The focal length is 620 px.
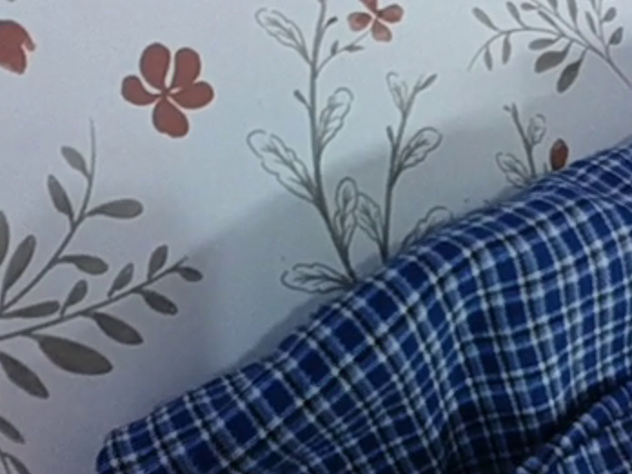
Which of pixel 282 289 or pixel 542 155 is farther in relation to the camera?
pixel 542 155

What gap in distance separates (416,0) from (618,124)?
65 millimetres

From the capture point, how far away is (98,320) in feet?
0.351

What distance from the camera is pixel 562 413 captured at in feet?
0.362

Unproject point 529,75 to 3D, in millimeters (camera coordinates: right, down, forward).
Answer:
(50, -39, 137)

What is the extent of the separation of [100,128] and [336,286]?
0.054 m

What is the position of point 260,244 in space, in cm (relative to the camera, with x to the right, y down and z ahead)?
(-1.0, 0.1, 11.7)

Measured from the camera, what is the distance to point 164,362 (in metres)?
0.111

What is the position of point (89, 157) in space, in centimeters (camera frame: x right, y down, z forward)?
(-4.1, -1.4, 10.6)

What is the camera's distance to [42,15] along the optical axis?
0.337 ft

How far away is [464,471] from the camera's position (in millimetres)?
114

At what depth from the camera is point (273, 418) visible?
0.311 feet

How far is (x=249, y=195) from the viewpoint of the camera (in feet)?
0.381

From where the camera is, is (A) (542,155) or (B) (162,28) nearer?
(B) (162,28)

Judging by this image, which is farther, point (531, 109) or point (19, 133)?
point (531, 109)

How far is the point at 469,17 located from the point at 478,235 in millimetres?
57

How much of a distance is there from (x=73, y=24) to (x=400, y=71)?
0.218 ft

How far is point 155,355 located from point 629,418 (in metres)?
0.092

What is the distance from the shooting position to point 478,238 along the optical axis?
0.340ft

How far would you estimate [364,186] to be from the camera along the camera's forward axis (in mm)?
124

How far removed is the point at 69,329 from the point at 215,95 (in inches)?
1.98
